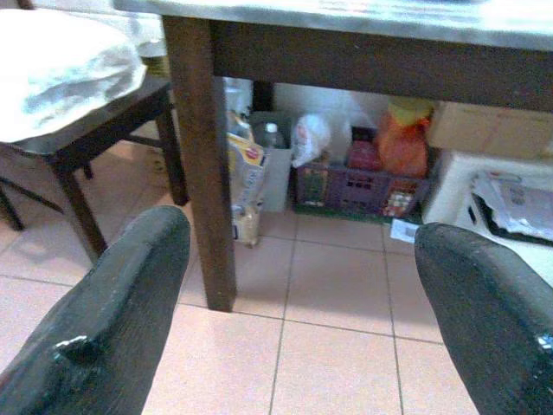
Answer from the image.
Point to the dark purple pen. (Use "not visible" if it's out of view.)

not visible

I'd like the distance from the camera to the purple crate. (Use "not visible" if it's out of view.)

1.129 meters

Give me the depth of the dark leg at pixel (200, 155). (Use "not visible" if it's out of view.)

0.575 meters

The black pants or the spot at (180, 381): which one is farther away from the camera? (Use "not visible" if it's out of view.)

not visible

